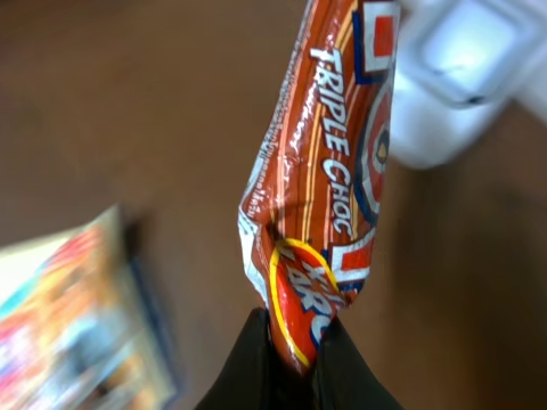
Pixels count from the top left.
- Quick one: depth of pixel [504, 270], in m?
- 0.300 m
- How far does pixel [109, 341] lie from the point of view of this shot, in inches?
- 9.5 in
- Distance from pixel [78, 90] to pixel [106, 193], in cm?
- 9.8 cm
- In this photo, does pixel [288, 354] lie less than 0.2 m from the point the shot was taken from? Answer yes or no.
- Yes
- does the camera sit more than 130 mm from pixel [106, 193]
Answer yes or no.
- Yes
